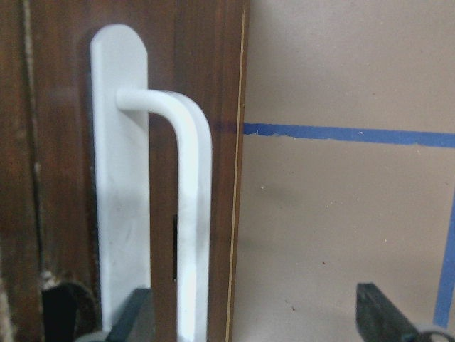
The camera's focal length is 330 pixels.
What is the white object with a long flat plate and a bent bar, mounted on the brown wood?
It is a handle, like one on a door.
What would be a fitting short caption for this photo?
White handle on brown wood
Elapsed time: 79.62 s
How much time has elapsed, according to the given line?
79.62 s
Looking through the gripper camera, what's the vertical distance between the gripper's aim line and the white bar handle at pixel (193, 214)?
48 mm up.
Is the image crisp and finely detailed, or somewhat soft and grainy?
The image is somewhat soft and grainy.
